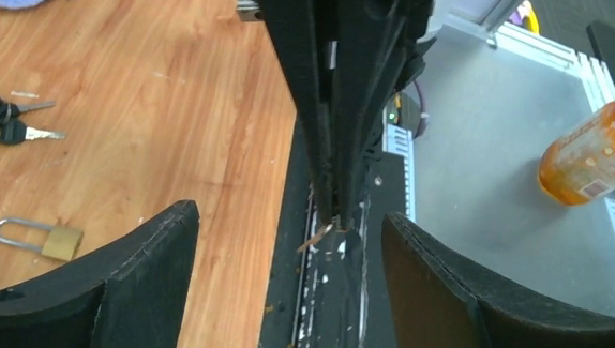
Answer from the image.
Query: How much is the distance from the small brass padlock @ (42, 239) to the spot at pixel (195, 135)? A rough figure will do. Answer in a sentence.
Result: distance from the small brass padlock @ (42, 239) to the spot at pixel (195, 135) is roughly 19 cm
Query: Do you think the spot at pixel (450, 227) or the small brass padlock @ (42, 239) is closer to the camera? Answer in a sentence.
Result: From the camera's viewpoint, the closer of the spot at pixel (450, 227) and the small brass padlock @ (42, 239) is the small brass padlock @ (42, 239).
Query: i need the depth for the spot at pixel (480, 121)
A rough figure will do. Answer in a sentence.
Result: The spot at pixel (480, 121) lies at roughly 72 cm from the camera.
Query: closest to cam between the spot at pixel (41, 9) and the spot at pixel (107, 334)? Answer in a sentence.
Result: Of the spot at pixel (41, 9) and the spot at pixel (107, 334), the camera is closer to the spot at pixel (107, 334).
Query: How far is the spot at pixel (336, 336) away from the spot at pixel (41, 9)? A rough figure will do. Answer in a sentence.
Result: Going straight from the spot at pixel (336, 336) to the spot at pixel (41, 9) covers 50 cm.
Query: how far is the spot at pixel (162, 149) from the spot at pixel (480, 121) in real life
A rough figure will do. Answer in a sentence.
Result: The 3D distance between the spot at pixel (480, 121) and the spot at pixel (162, 149) comes to 48 cm.
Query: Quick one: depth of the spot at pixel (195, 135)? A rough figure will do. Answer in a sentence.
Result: Measured from the camera, the spot at pixel (195, 135) is 52 cm away.
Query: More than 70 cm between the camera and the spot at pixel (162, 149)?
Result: no
